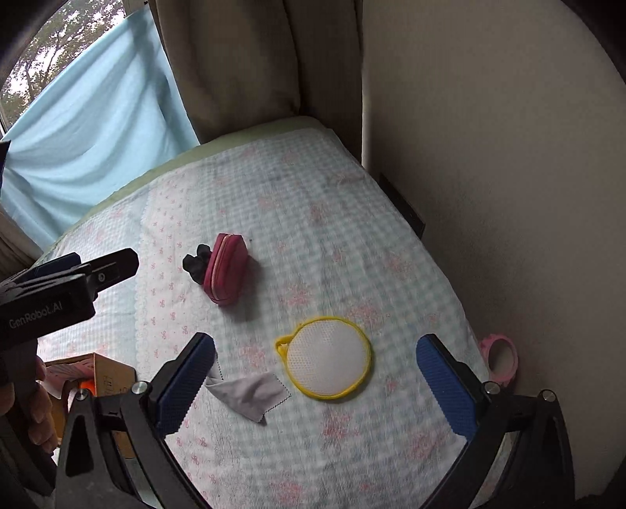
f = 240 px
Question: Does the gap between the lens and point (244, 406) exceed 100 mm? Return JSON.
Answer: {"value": true}

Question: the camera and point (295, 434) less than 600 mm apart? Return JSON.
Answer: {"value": true}

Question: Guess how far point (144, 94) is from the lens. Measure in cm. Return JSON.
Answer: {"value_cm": 55.5}

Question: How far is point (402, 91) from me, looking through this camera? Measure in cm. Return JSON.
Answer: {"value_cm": 44.4}

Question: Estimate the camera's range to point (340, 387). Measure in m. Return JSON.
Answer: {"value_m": 0.268}

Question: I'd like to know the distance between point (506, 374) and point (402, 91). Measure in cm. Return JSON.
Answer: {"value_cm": 67.8}

